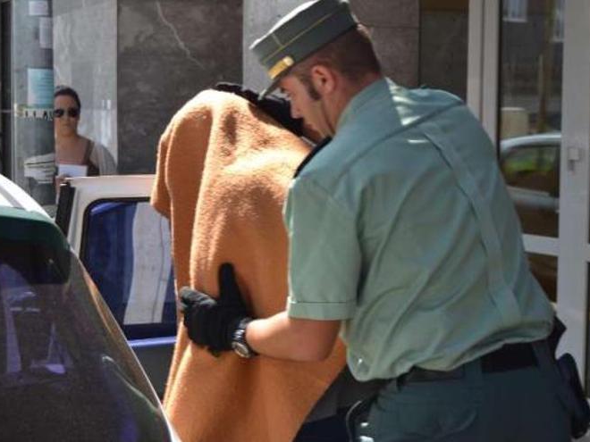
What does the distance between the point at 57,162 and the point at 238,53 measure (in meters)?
3.00

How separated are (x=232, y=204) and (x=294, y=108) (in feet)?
1.05

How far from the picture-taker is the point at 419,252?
2.79 meters

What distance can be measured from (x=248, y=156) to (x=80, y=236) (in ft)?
5.05

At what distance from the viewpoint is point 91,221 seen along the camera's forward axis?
4754 mm

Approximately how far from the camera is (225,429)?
3.38 m

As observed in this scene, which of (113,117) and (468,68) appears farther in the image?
(113,117)

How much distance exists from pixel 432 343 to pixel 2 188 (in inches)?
39.3

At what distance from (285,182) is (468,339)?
28.1 inches

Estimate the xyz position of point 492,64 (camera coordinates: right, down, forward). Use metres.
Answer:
(1.06, -0.84, 6.92)

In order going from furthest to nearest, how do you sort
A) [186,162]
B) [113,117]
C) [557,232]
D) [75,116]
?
[113,117] → [75,116] → [557,232] → [186,162]

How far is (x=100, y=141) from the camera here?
10515 mm

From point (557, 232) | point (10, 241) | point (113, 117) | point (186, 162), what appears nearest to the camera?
point (10, 241)

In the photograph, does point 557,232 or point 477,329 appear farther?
point 557,232

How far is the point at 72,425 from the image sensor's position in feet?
8.67

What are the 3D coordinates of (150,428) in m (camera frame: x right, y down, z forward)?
(-0.30, 0.44, 2.71)

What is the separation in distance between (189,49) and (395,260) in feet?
25.1

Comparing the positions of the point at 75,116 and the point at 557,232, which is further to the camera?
the point at 75,116

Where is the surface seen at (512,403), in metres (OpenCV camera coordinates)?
(0.48, 0.40, 2.82)

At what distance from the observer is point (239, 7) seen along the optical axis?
10340 mm

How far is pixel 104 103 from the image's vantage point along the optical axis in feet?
34.3

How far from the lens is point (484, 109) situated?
22.9 feet

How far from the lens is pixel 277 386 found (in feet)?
10.8
